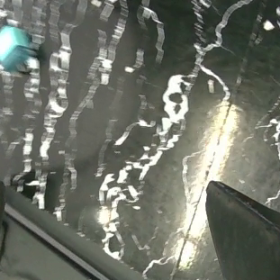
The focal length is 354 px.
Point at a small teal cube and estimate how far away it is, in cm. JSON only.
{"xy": [11, 45], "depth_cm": 44.2}
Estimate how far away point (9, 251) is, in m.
0.493
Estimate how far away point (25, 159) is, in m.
0.471
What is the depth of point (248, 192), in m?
0.291
